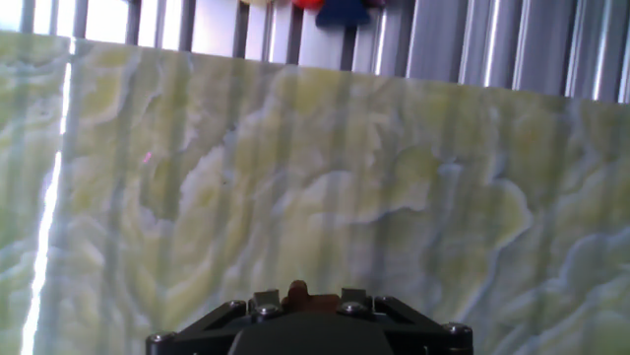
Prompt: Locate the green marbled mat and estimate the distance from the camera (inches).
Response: [315, 187], 13.0 in

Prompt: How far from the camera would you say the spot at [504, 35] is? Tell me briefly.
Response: It's roughly 12.8 in from the lens.

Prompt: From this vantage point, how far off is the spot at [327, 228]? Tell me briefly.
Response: I'd say 13.0 in.

